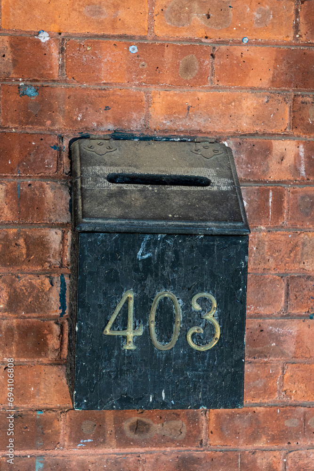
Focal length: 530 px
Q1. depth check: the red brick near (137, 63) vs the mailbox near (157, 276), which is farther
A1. red brick

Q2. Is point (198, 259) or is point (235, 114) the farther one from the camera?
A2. point (235, 114)

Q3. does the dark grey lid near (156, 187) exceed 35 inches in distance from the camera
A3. nope

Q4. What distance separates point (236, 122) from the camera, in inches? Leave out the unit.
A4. 31.7

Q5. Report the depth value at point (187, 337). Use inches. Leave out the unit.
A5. 26.5

